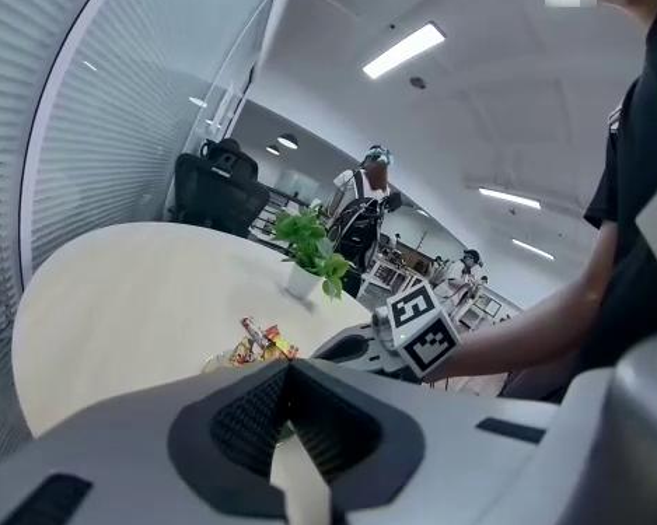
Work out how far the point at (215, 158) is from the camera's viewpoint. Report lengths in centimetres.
88.4 cm
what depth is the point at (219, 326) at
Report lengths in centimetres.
36.5 cm
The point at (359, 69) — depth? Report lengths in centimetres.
277.8 cm
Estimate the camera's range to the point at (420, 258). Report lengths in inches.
196.9 in
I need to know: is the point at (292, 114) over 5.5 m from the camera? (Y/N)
N
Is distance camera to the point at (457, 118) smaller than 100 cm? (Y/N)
N
